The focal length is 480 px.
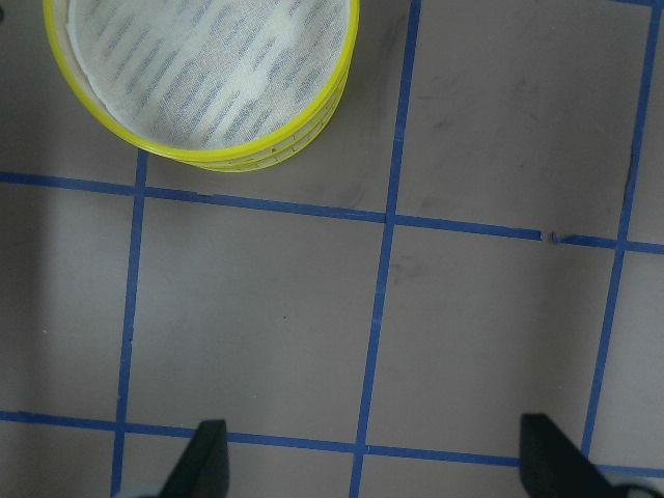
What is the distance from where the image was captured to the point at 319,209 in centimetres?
47.2

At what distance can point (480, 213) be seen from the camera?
1.571 ft

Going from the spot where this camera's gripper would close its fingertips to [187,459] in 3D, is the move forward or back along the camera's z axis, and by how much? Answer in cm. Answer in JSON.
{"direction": "back", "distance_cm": 3.9}

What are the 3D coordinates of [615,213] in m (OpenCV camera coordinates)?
(0.283, -0.036, 0.483)

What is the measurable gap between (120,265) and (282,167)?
0.606 ft

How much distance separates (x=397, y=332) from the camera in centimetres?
48.8

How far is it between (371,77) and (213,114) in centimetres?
15.8

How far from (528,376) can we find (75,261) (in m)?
0.47

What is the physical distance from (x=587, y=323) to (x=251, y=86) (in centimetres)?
40.2

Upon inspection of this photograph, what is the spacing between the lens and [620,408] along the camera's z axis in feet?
1.66

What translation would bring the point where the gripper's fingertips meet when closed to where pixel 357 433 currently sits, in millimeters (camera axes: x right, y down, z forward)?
(12, 132, 337)

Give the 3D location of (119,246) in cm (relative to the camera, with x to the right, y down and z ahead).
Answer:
(-20.8, -0.3, 46.9)

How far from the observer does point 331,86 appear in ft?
1.17

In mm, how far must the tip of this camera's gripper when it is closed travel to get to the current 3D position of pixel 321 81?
306

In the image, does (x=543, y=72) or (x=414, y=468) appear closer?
(x=543, y=72)

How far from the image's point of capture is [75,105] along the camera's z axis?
0.46 m

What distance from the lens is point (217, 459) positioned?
13.4 cm

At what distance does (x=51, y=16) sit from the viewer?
0.34 metres

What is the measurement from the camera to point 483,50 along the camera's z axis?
0.46 meters

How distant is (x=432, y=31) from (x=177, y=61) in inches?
9.31

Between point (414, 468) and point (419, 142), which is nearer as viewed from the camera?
point (419, 142)

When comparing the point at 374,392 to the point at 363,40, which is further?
the point at 374,392

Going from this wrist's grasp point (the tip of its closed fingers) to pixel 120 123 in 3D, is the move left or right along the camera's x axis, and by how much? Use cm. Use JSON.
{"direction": "left", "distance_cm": 17.3}

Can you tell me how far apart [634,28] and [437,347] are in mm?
367

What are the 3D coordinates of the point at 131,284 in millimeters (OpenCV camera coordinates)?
(-199, 35, 473)
